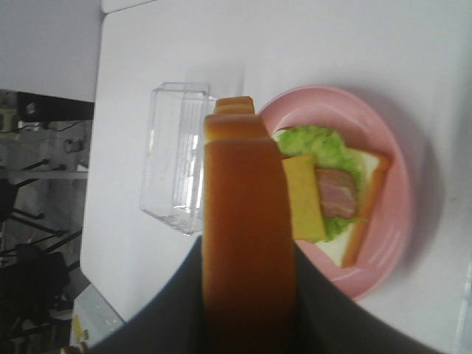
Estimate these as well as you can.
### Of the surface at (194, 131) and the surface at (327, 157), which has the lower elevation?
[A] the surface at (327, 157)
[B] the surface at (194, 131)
[B] the surface at (194, 131)

